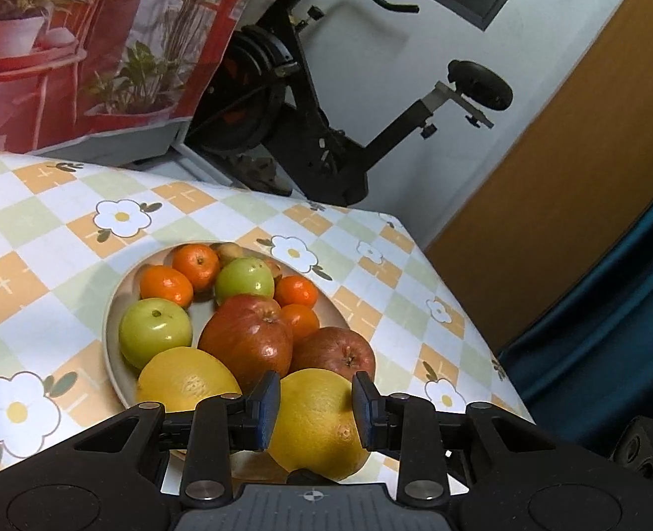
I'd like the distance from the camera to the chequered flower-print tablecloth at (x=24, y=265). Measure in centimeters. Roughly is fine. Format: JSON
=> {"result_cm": 21}
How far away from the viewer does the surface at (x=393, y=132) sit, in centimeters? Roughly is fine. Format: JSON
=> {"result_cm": 104}
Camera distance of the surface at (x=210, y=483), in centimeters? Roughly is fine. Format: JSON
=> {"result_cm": 6}
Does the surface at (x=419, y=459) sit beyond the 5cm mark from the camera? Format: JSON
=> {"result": true}
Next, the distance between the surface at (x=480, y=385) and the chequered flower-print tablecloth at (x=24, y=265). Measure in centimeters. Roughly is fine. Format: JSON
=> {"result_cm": 46}
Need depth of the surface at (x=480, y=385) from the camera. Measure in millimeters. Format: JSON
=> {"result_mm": 383}
